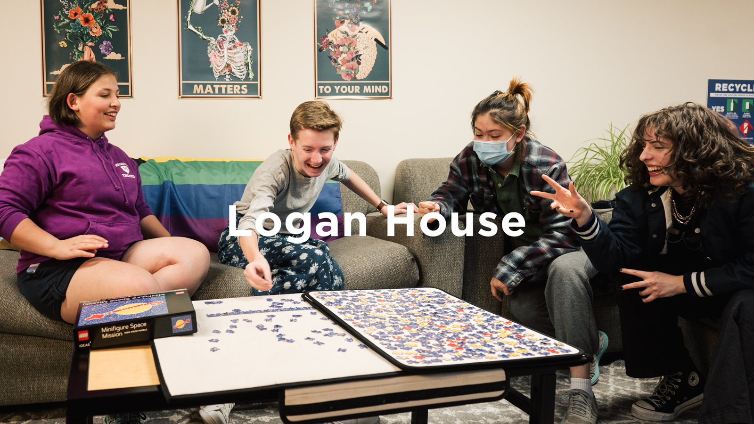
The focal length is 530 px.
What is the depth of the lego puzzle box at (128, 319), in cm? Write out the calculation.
Opposite edges: (73, 327), (195, 311)
Actual size ≈ 24.0 cm
Size in pixels = √((195 - 73)² + (327 - 311)²) = 123 px
Distance = focal length · actual size / size in pixels = 530 · 24.0 / 123 = 103.4 cm
